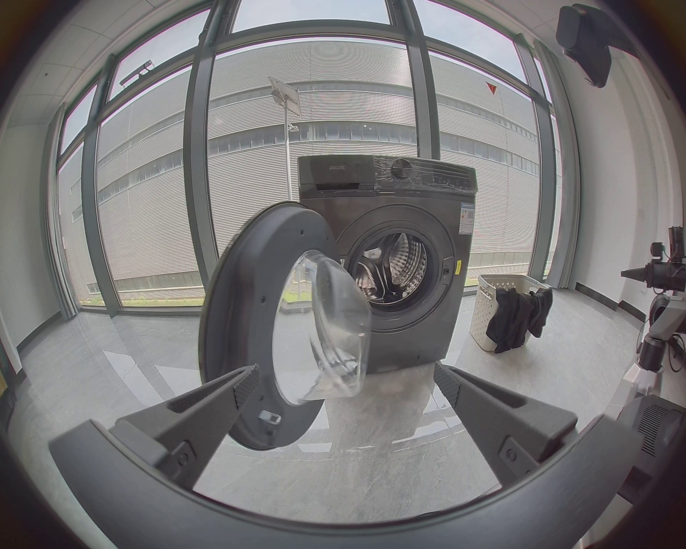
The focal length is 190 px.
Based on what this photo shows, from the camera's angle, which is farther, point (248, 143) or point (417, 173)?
point (248, 143)

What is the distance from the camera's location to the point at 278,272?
0.716 ft

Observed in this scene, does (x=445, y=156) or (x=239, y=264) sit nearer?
(x=239, y=264)

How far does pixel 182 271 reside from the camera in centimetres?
115.9

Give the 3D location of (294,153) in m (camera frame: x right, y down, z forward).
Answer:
(-0.291, -0.736, 0.991)

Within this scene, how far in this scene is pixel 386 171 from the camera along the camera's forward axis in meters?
0.476

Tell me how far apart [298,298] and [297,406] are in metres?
0.188

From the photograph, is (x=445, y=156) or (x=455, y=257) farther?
(x=445, y=156)

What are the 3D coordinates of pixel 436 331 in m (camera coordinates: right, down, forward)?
(0.385, 0.236, 0.695)

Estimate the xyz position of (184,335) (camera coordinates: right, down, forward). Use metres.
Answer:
(-1.074, 0.418, 0.983)

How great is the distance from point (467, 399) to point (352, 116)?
135.0cm

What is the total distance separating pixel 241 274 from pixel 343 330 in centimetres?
17.6

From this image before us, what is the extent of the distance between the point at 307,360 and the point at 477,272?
1.708 meters

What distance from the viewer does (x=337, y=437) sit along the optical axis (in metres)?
0.494

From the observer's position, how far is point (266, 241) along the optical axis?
0.194 metres

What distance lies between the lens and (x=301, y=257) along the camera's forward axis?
28.0 centimetres

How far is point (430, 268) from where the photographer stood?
2.012 feet

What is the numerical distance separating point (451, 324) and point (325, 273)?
65.5cm

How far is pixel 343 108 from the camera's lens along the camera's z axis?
2.986 ft

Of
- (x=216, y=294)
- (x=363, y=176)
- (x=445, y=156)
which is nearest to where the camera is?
(x=216, y=294)

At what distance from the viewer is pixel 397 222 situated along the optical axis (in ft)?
1.759

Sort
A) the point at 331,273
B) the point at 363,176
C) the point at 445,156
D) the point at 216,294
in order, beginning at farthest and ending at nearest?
the point at 445,156
the point at 363,176
the point at 331,273
the point at 216,294

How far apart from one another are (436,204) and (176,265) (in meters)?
1.707
